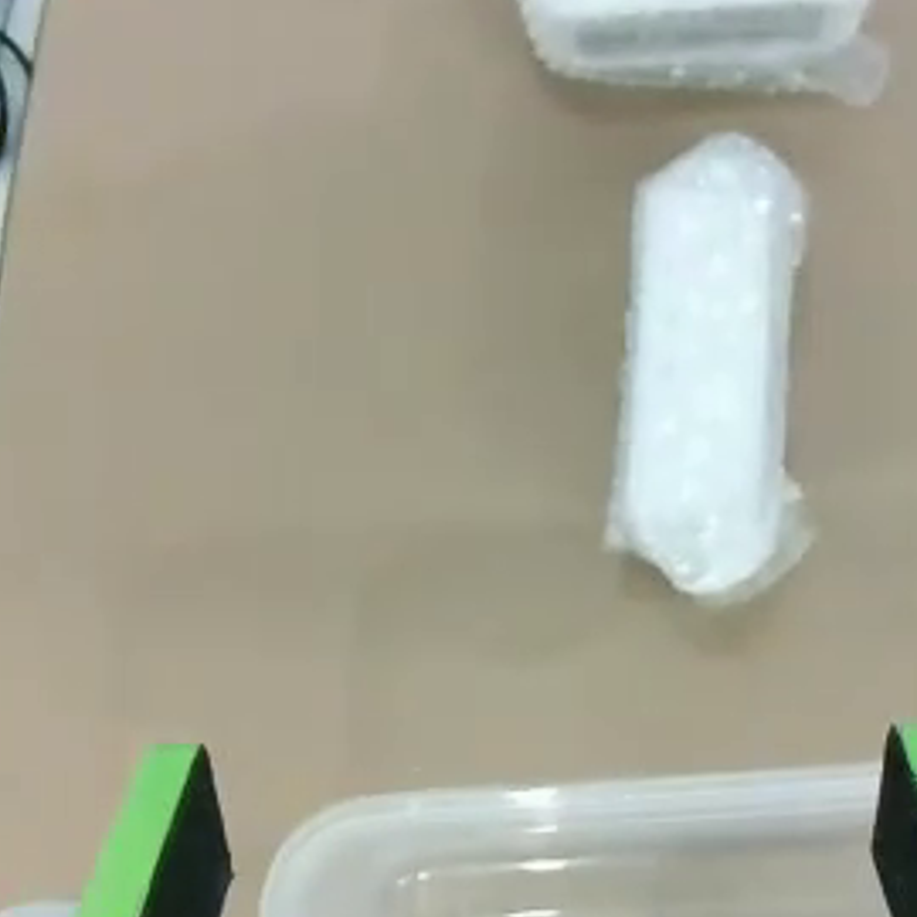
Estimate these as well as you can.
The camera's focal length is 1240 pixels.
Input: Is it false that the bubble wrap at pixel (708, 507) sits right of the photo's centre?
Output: no
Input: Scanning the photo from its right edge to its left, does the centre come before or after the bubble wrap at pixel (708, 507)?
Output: after
